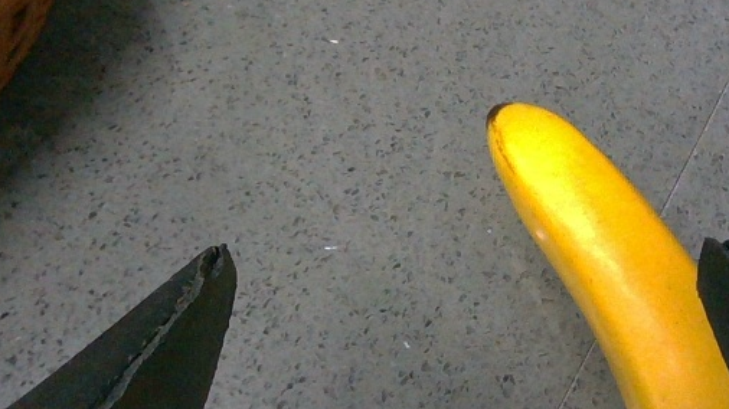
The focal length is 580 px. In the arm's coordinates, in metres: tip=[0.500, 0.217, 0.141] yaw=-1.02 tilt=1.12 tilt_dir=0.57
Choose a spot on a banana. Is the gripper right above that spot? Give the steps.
Banana: pixel (624, 268)
Spot straight below the gripper: (431, 373)
Offset right in the image ≈ 0.054 m
Offset up in the image ≈ 0.022 m
Image right, in the arm's axes = (cos(yaw), sin(yaw)) = (cos(-1.02), sin(-1.02)) = (0.523, -0.852)
Image up, in the arm's axes = (-sin(yaw), cos(yaw)) = (0.852, 0.523)
Move = offset right * image right + offset up * image up = 0.054 * (0.523, -0.852) + 0.022 * (0.852, 0.523) = (0.047, -0.035) m
New position = tip + move = (0.500, 0.217) + (0.047, -0.035) = (0.547, 0.182) m
Length of the move = sqrt(0.047^2 + (-0.035)^2) = 0.059 m
Lined up (within 0.02 m)? 0.059 >= 0.02, so no
